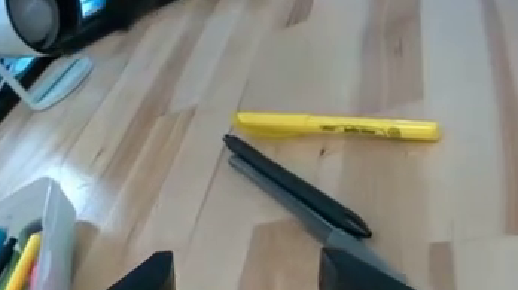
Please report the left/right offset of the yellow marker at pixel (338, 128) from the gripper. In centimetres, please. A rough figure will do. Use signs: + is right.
+6
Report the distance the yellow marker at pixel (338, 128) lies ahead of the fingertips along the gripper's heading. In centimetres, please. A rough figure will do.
18
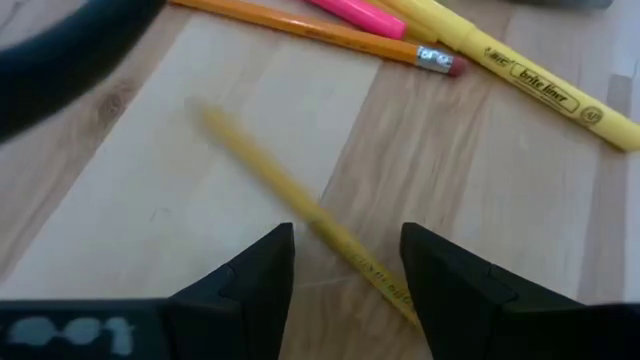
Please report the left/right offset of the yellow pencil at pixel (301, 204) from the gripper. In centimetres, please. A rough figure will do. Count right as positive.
-2
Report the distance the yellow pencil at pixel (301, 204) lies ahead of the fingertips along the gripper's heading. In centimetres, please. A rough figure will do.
1
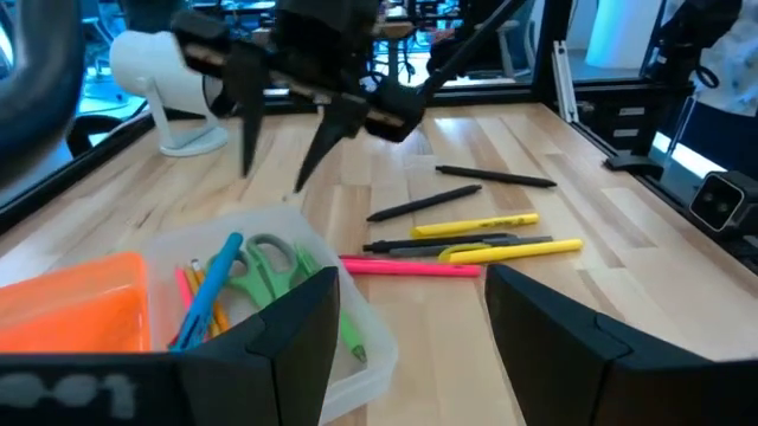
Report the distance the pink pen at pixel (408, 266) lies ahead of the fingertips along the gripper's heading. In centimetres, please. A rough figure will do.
20
